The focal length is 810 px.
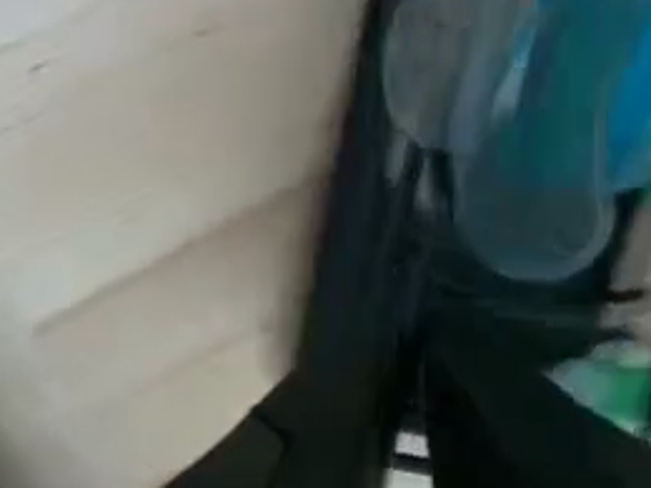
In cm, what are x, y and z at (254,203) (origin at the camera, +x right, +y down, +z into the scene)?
(-1.9, -1.1, 20.9)

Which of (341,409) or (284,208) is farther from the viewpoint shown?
(284,208)

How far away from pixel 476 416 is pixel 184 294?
143mm

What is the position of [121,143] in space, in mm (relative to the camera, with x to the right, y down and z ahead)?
(-51, -25, 201)

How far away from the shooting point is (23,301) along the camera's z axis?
0.21m

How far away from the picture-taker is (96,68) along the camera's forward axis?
0.20 meters

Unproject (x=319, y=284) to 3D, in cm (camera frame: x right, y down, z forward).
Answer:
(-0.2, 1.0, 21.7)

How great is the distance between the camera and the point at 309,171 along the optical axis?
21.0 cm

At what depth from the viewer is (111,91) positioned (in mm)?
198

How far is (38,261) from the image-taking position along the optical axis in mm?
205

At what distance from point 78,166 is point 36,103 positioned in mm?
18

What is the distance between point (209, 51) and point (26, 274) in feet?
0.24

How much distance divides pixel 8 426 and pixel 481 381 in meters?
0.17

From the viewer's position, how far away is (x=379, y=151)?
0.21 meters

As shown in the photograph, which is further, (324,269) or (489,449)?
(324,269)

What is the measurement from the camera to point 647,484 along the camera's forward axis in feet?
0.21

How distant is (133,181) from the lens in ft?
0.67

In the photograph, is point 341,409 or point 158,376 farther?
point 158,376

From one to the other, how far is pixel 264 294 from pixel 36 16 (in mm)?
89

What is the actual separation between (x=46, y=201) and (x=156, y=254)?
0.099 feet

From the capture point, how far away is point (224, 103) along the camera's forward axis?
20.2 centimetres
